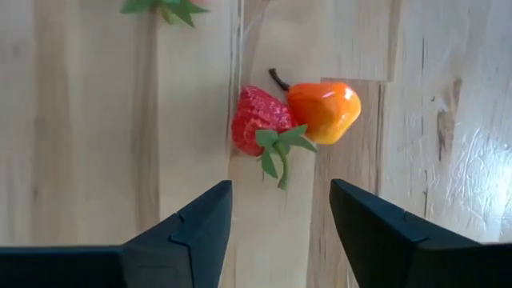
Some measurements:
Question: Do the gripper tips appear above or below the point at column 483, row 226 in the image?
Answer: The gripper tips appear above the point at column 483, row 226 in the image.

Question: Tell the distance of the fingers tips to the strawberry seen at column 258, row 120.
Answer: The strawberry seen at column 258, row 120 sits 0.03 m from the gripper's fingertips.

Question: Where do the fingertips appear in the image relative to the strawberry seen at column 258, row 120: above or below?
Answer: The fingertips appear below the strawberry seen at column 258, row 120 in the image.

